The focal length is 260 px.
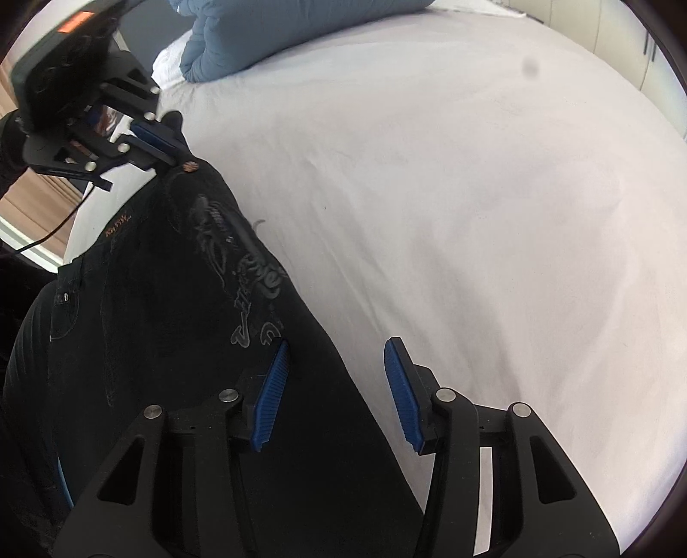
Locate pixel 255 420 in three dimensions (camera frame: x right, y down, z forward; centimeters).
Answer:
(-2.6, 4.3, 7.0)

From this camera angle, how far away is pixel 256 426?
0.227 ft

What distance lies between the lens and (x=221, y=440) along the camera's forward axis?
0.059 metres

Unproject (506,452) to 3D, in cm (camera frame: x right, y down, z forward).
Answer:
(5.1, 5.4, 5.7)

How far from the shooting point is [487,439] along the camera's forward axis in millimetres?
65

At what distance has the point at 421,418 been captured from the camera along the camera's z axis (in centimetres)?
7.2

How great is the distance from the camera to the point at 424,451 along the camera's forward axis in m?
0.065

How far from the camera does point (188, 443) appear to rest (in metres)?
0.062

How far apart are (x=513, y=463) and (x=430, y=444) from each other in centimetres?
2.7

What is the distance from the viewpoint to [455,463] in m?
0.050

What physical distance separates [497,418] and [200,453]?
0.092 metres

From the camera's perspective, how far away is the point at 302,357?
0.126 m

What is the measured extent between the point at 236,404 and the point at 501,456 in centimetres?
8.7
